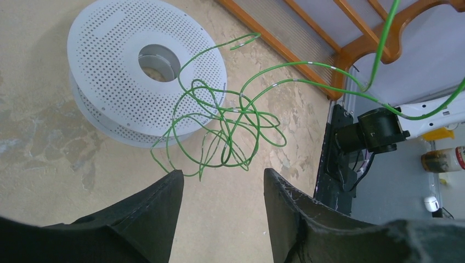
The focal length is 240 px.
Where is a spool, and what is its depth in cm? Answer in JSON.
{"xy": [134, 38], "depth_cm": 29.3}
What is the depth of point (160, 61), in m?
0.34
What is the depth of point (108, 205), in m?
0.29
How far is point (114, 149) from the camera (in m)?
0.31
